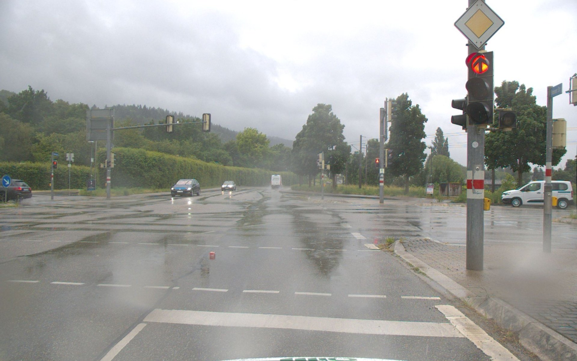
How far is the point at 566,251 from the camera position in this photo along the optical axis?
10502mm

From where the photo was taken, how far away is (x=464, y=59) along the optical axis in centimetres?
826

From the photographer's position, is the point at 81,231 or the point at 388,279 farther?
the point at 81,231

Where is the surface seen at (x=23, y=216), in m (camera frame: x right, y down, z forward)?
(-16.64, 2.31, 29.95)

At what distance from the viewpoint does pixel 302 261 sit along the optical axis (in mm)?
8822

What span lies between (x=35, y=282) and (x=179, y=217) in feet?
39.2

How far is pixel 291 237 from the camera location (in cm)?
1228

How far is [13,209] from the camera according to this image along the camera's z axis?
84.0 ft

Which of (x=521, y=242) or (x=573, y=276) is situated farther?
(x=521, y=242)

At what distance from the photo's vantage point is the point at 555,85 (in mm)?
10458

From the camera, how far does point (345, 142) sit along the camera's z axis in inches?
2203

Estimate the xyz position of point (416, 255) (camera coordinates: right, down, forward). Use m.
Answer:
(2.40, 1.45, 9.46)

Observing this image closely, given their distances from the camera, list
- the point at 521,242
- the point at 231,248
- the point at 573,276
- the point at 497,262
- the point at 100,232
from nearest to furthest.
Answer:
1. the point at 573,276
2. the point at 497,262
3. the point at 231,248
4. the point at 521,242
5. the point at 100,232

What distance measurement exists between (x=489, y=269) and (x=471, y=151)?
186 centimetres

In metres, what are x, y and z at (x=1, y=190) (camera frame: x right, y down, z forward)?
(-15.43, 0.66, 25.65)

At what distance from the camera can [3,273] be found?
7603mm

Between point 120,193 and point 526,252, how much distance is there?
36589mm

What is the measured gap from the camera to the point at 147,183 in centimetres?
5113

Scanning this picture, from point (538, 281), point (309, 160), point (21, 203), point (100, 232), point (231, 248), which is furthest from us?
point (309, 160)

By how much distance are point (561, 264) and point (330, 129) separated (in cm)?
4474

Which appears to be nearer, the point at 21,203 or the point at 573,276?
the point at 573,276

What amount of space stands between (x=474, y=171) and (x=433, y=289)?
7.75 feet

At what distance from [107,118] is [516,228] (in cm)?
3285
